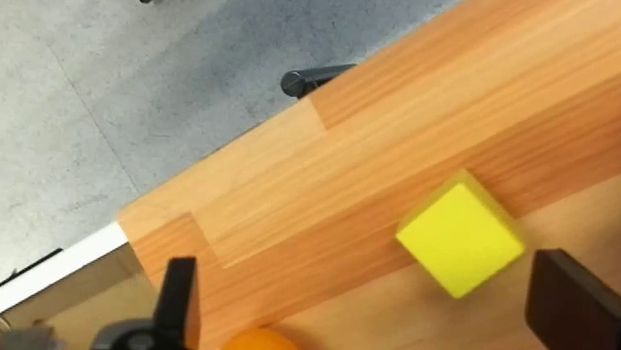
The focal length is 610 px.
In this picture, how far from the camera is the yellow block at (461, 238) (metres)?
The yellow block at (461, 238) sits about 0.197 m away.
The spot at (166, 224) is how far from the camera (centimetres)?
It's about 25.7 cm away.
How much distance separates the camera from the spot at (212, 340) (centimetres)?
Somewhere near 26.1 cm.
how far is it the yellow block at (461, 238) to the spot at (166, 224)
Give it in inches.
Approximately 4.9 in.
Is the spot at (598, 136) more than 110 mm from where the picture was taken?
yes
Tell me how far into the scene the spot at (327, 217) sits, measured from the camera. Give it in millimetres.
That's 236 mm.
